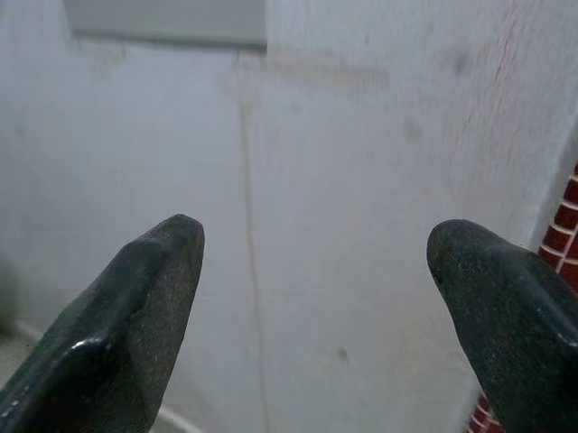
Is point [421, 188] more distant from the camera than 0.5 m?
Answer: No
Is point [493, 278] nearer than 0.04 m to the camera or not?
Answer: No
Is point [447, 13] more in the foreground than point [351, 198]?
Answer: Yes
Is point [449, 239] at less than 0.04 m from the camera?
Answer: No
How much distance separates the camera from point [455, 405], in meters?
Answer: 0.449 m
